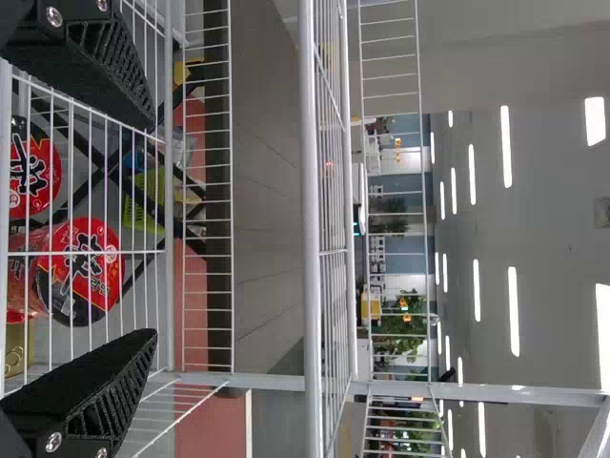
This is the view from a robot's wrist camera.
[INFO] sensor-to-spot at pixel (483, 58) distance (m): 1.59
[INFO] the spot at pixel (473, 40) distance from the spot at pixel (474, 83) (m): 0.40
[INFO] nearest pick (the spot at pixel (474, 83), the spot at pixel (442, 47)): spot at pixel (442, 47)
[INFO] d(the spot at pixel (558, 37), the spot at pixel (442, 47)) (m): 0.43
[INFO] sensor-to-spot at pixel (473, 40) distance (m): 1.45
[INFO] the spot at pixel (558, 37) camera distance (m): 1.45
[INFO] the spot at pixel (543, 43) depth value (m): 1.48
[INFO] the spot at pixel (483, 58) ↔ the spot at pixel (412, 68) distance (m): 0.30
